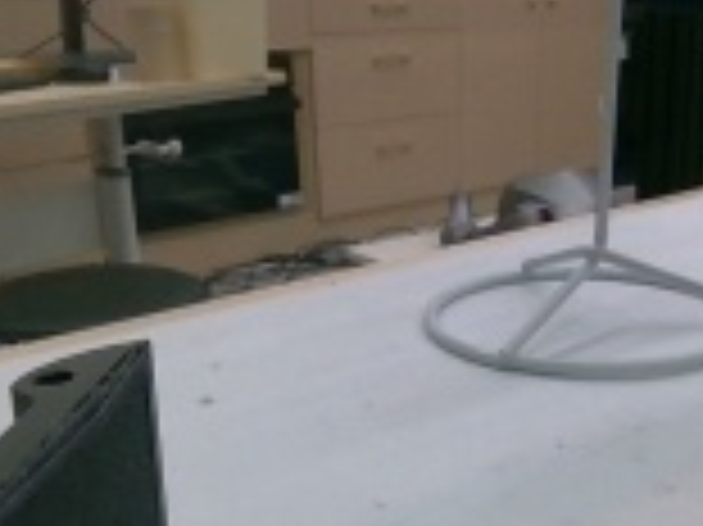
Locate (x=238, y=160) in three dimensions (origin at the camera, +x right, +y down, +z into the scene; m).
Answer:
(-0.327, -0.295, 2.965)

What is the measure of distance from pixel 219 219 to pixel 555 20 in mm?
1436

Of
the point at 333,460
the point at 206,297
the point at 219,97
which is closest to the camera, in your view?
the point at 333,460

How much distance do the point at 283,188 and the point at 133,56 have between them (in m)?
1.36

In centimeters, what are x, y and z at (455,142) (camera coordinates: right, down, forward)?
(35.9, -40.2, 336.8)

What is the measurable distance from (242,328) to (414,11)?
9.442ft

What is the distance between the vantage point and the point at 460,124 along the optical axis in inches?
132.21

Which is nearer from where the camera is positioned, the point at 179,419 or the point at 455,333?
the point at 179,419

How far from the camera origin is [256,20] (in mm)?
1742

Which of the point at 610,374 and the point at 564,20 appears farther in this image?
the point at 564,20

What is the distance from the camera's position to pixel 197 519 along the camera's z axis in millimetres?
267

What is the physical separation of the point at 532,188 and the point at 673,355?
2.31 meters

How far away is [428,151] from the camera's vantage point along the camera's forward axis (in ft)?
10.86

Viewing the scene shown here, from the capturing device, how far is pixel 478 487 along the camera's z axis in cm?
27.5

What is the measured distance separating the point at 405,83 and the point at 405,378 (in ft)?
9.59

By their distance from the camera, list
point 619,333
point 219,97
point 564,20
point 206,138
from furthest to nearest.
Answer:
point 564,20
point 206,138
point 219,97
point 619,333

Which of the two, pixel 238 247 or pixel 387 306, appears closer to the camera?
pixel 387 306

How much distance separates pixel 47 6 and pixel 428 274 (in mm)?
2281

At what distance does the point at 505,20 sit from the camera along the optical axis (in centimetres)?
339.2

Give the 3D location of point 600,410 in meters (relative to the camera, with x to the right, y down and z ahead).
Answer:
(0.084, 0.050, 0.323)

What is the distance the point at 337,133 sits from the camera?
3.10 meters

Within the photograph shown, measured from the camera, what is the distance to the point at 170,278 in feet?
4.35

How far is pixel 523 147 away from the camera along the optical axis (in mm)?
3545
